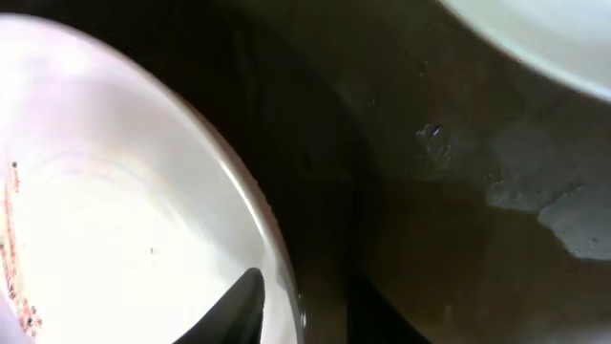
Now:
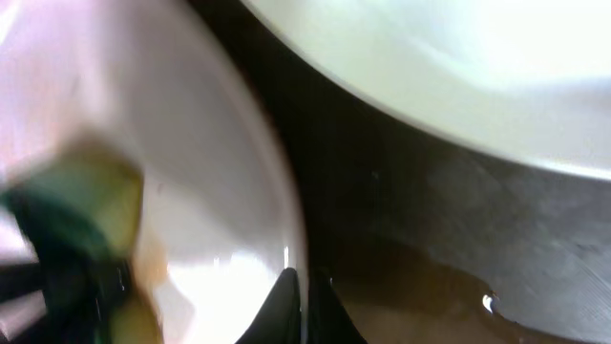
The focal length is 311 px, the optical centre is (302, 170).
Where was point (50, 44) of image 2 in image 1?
out of view
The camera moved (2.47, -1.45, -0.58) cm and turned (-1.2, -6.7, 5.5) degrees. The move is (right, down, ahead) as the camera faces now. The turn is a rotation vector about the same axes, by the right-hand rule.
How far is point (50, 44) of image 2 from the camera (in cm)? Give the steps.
Match in image 1: out of view, so can't triangulate
Estimated depth ≈ 12.0 cm
